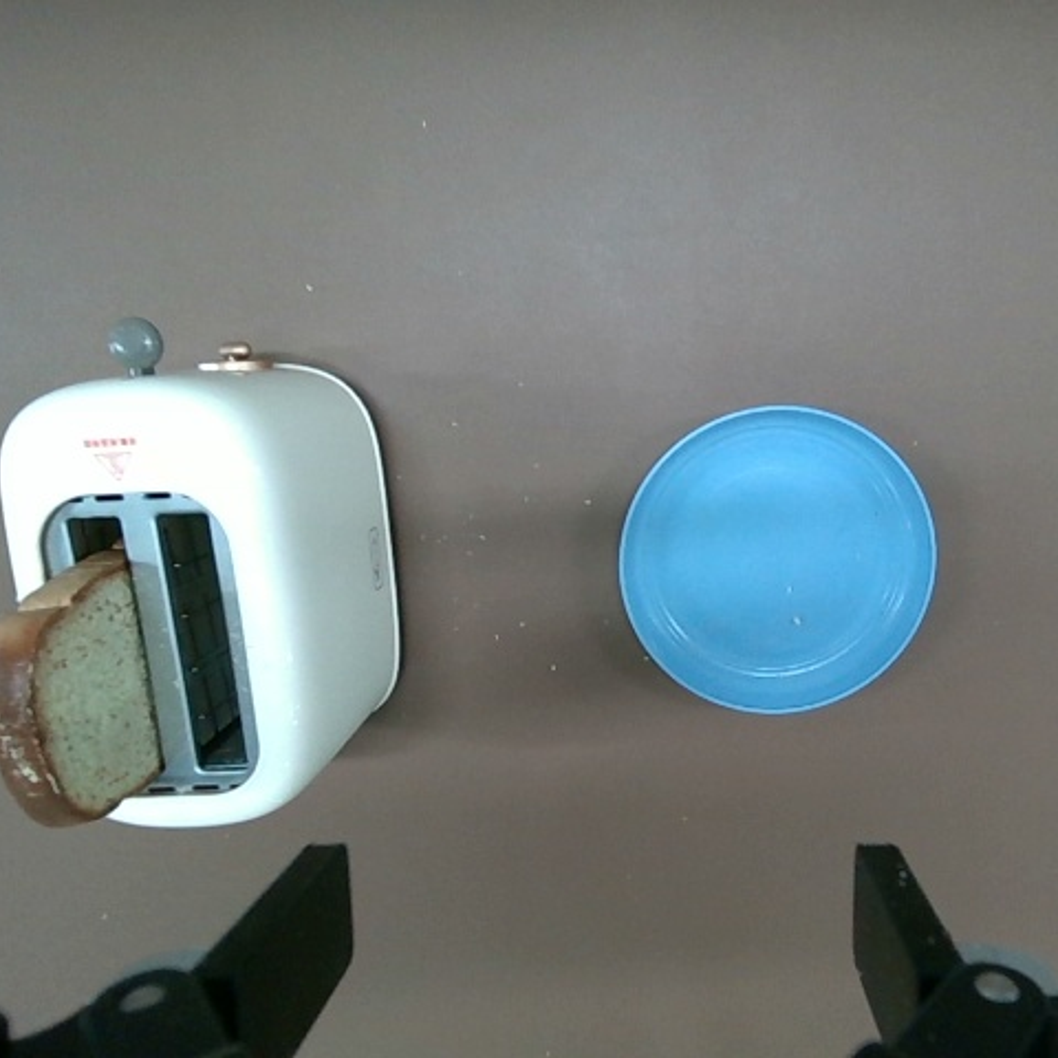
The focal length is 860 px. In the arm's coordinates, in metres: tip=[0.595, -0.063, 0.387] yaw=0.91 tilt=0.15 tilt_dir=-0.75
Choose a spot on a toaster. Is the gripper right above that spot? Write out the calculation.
Toaster: pixel (234, 472)
Going straight down, the gripper lands at: (651, 494)
Gap right in the image ≈ -0.186 m
Gap up in the image ≈ 0.039 m
Image right, in the arm's axes = (cos(yaw), sin(yaw)) = (cos(0.91), sin(0.91)) = (0.614, 0.790)
Image up, in the arm's axes = (-sin(yaw), cos(yaw)) = (-0.790, 0.614)
Move = gap right * image right + gap up * image up = -0.186 * (0.614, 0.790) + 0.039 * (-0.790, 0.614) = (-0.145, -0.123) m
New position = tip + move = (0.595, -0.063) + (-0.145, -0.123) = (0.450, -0.186) m
Length of the move = sqrt((-0.145)^2 + (-0.123)^2) = 0.190 m
Lined up (within 0.02 m)? 0.190 >= 0.02, so no
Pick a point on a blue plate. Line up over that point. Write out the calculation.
Blue plate: pixel (776, 560)
Going straight down, the gripper lands at: (651, 494)
Gap right in the image ≈ 0.080 m
Gap up in the image ≈ -0.048 m
Image right, in the arm's axes = (cos(yaw), sin(yaw)) = (cos(0.91), sin(0.91)) = (0.614, 0.790)
Image up, in the arm's axes = (-sin(yaw), cos(yaw)) = (-0.790, 0.614)
Move = gap right * image right + gap up * image up = 0.080 * (0.614, 0.790) + (-0.048) * (-0.790, 0.614) = (0.087, 0.034) m
New position = tip + move = (0.595, -0.063) + (0.087, 0.034) = (0.682, -0.029) m
Length of the move = sqrt(0.087^2 + 0.034^2) = 0.093 m
Lined up already (within 0.02 m)? 0.093 >= 0.02, so no
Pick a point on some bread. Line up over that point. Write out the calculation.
Bread: pixel (67, 693)
Going straight down, the gripper lands at: (651, 494)
Gap right in the image ≈ -0.242 m
Gap up in the image ≈ -0.045 m
Image right, in the arm's axes = (cos(yaw), sin(yaw)) = (cos(0.91), sin(0.91)) = (0.614, 0.790)
Image up, in the arm's axes = (-sin(yaw), cos(yaw)) = (-0.790, 0.614)
Move = gap right * image right + gap up * image up = -0.242 * (0.614, 0.790) + (-0.045) * (-0.790, 0.614) = (-0.113, -0.219) m
New position = tip + move = (0.595, -0.063) + (-0.113, -0.219) = (0.482, -0.282) m
Length of the move = sqrt((-0.113)^2 + (-0.219)^2) = 0.246 m
Lined up already (within 0.02 m)? 0.246 >= 0.02, so no
